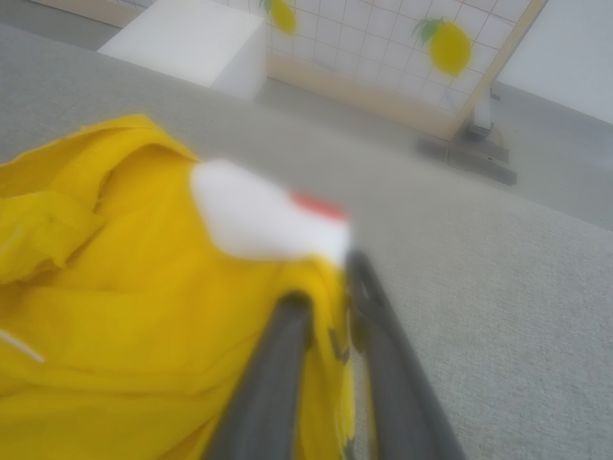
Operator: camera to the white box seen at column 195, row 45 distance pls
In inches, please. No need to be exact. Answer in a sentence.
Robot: In camera coordinates, the white box seen at column 195, row 45 has a depth of 24 inches.
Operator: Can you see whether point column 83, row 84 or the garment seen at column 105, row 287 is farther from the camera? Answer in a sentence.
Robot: Of point column 83, row 84 and the garment seen at column 105, row 287, the more distant from the viewpoint is point column 83, row 84.
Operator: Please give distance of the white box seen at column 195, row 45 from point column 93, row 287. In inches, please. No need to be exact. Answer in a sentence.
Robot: The direct distance between the white box seen at column 195, row 45 and point column 93, row 287 works out to 24 inches.
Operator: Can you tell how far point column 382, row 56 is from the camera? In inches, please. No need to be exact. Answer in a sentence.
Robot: Point column 382, row 56 is at a depth of 25 inches.
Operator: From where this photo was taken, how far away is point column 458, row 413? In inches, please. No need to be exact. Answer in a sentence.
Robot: Measured from the camera, point column 458, row 413 is 6 inches away.
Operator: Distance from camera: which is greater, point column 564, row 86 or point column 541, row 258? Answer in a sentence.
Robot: Of point column 564, row 86 and point column 541, row 258, the more distant from the viewpoint is point column 564, row 86.
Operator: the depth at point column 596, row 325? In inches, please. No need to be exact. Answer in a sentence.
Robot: Judging by eye, point column 596, row 325 is 7 inches from the camera.
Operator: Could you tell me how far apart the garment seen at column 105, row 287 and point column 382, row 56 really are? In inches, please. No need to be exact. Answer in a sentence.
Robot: The segment joining the garment seen at column 105, row 287 and point column 382, row 56 has a length of 27 inches.
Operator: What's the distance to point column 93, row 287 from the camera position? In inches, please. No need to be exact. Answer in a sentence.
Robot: Relative to the camera, point column 93, row 287 sits at a depth of 5 inches.
